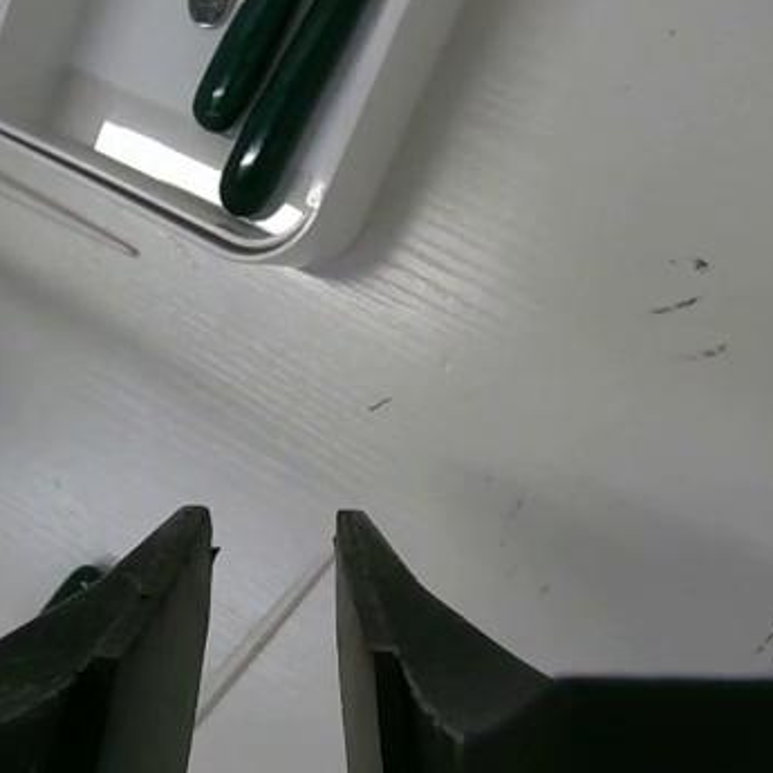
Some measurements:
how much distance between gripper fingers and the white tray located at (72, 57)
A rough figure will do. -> 17 cm
